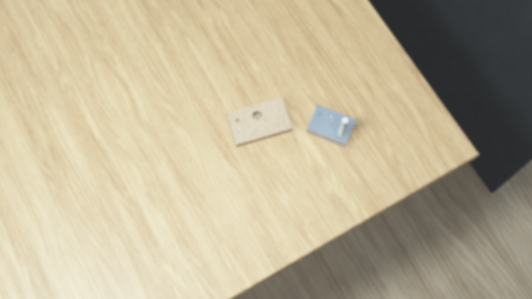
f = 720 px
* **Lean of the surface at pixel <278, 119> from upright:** 90°
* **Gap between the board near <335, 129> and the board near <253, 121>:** 2.3 cm
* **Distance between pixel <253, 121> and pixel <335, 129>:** 13.7 cm
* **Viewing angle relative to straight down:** 18°
